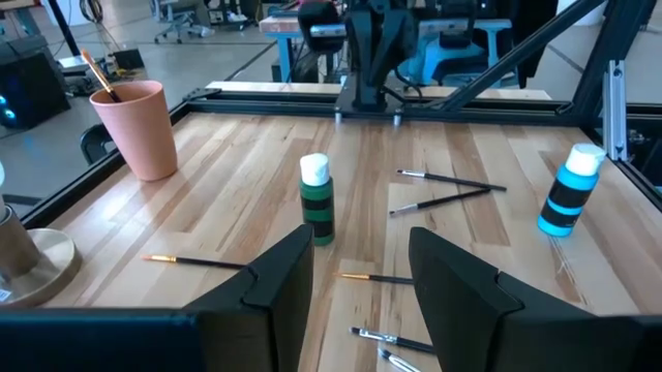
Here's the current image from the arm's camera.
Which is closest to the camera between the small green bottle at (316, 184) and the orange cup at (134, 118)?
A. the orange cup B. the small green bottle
B.

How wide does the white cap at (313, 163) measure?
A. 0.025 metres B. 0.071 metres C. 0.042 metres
A.

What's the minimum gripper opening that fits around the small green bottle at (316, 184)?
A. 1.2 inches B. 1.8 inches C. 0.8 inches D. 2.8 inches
A.

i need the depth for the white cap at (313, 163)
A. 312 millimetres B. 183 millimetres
A.

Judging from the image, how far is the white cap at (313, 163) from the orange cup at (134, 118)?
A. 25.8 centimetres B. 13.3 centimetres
A.

